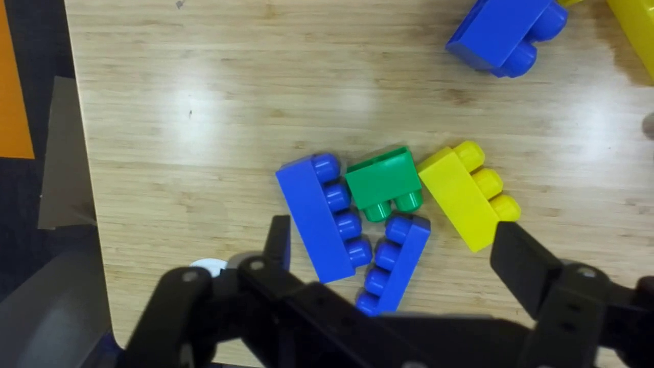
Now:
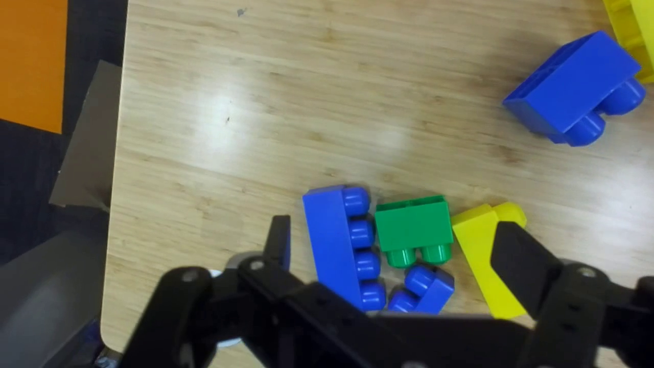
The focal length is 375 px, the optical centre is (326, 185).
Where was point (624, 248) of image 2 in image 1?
[577, 163]
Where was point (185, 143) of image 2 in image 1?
[154, 143]
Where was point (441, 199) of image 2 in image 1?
[405, 150]
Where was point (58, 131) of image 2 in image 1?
[30, 156]
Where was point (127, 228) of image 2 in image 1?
[117, 235]
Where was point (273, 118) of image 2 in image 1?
[233, 103]
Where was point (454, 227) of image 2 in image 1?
[420, 174]
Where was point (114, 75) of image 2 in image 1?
[71, 89]
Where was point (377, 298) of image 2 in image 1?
[363, 254]
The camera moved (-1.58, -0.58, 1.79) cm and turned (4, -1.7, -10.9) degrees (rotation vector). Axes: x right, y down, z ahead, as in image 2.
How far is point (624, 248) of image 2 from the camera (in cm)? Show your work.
Match in image 1: (577, 163)
Lens distortion: small
Corrected for the turn = (577, 163) rotated by (-4, 1.7, 10.9) degrees = (591, 239)
Disparity in x = 591 - 624 = -33 px
Pixels from centre = 591 - 326 = 265 px
Depth = (focal length · move right - pixels from centre · move ahead) / disparity = (375 · (-1.58) - 265 · 1.79) / (-33) = (-592.5 - 474.35) / (-33) = -1066.85 / (-33) = 32.3 cm
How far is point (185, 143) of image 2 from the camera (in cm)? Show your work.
Match in image 1: (154, 143)
Lens distortion: small
Corrected for the turn = (154, 143) rotated by (-4, 1.7, 10.9) degrees = (177, 140)
Disparity in x = 177 - 185 = -8 px, too small to triangulate
Depth ≈ 39.5 cm
